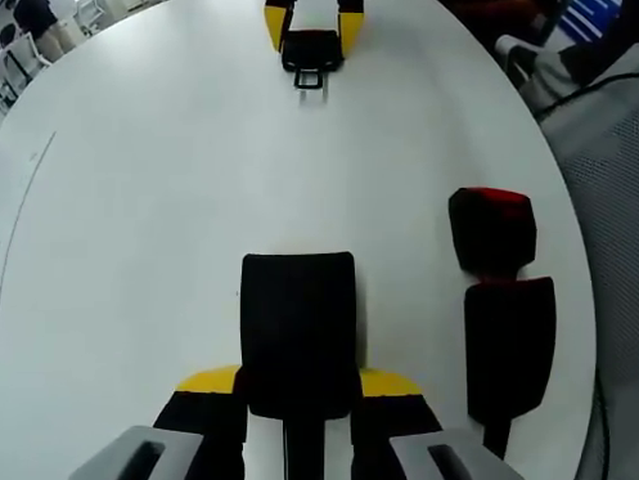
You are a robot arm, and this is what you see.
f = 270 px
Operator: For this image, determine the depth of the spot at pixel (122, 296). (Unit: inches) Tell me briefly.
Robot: The z-distance from the camera to the spot at pixel (122, 296) is 5 inches.
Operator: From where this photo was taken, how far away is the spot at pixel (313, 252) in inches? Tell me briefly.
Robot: The camera is separated from the spot at pixel (313, 252) by 6 inches.
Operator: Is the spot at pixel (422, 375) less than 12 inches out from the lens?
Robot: Yes.
